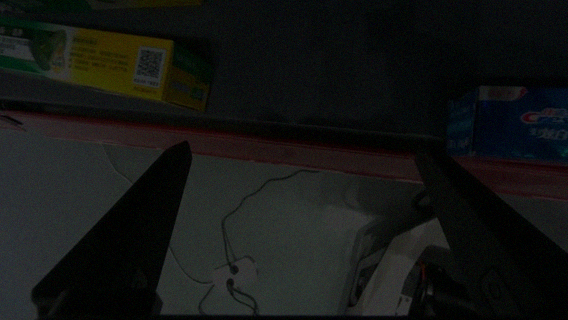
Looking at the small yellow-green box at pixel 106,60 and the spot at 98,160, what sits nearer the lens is the small yellow-green box at pixel 106,60.
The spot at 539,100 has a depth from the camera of 128 millimetres.
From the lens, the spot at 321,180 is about 1023 millimetres away.
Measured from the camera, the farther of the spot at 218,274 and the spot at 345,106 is the spot at 218,274.
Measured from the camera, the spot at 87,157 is 1159 millimetres away.
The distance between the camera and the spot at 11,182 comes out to 1263 millimetres.
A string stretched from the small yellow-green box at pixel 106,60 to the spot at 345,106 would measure 147 millimetres.
